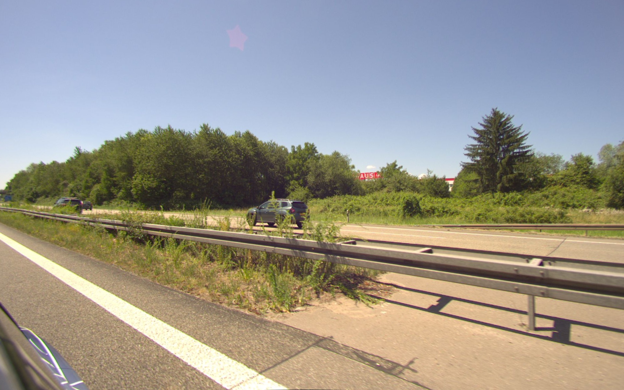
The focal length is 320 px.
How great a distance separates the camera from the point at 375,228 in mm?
21074

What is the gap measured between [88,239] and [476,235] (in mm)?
17047

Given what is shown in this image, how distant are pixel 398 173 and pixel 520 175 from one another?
20093mm

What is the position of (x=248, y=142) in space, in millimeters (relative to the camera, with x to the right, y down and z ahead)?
(-14133, -12187, 78545)

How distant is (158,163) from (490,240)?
64.0 metres

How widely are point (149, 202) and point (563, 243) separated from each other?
64602 millimetres

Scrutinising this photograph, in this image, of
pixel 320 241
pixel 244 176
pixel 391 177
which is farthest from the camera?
pixel 244 176

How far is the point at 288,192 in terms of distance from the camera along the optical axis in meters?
78.4

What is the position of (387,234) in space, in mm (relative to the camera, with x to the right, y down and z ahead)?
(3904, 1943, 15813)

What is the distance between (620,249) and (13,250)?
65.5 ft

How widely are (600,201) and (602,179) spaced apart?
11.4 m

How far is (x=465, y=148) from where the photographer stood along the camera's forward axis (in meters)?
53.7

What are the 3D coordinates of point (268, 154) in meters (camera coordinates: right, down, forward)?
(-9.44, -9.45, 79.47)

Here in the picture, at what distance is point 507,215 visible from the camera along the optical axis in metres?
28.7

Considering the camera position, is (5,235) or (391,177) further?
(391,177)

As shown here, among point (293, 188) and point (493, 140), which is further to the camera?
point (293, 188)

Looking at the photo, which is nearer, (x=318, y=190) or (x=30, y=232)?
(x=30, y=232)

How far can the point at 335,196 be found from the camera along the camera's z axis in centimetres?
7110

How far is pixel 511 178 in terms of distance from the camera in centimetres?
4806

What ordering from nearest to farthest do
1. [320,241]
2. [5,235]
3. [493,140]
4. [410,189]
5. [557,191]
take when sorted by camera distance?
[320,241] < [5,235] < [557,191] < [493,140] < [410,189]

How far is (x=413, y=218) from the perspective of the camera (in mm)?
31542

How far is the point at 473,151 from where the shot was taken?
2087 inches

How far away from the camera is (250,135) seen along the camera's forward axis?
262 ft
